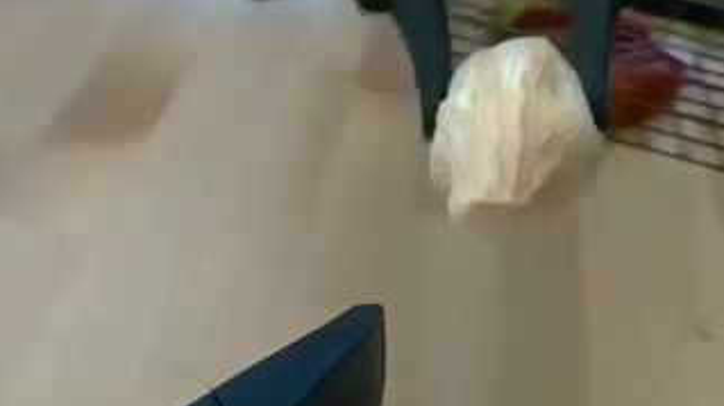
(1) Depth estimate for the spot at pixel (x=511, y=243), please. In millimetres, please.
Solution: The spot at pixel (x=511, y=243) sits about 378 millimetres away.
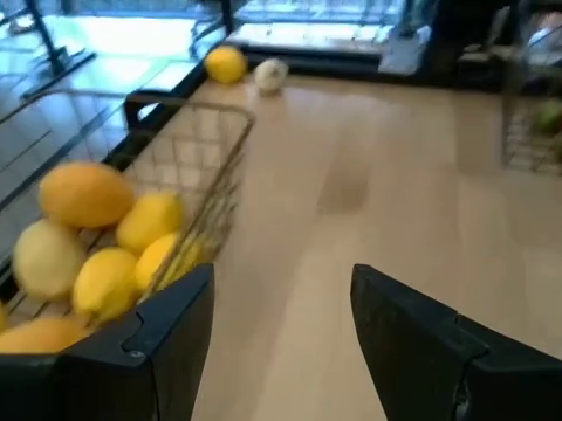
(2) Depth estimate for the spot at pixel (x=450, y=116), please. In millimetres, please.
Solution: The spot at pixel (x=450, y=116) sits about 521 millimetres away.
